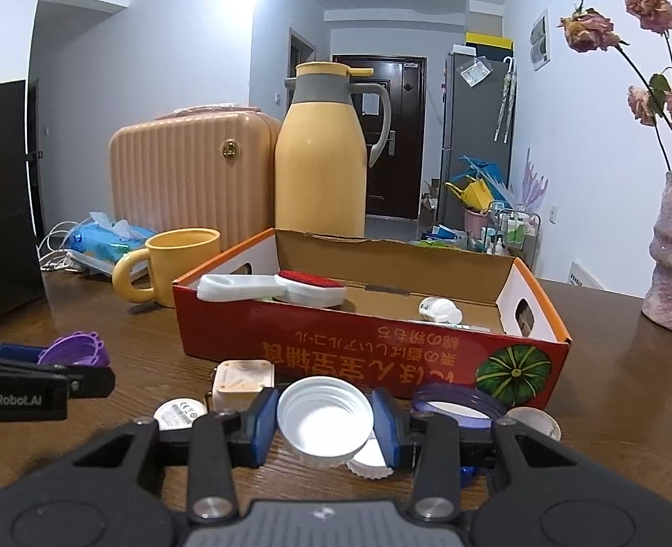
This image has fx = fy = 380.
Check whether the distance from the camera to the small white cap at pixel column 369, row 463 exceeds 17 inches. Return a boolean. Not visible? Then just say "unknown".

False

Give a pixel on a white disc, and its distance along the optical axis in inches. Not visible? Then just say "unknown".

column 180, row 413, 9.5 inches

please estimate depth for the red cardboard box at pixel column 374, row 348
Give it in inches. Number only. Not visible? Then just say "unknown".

10.8

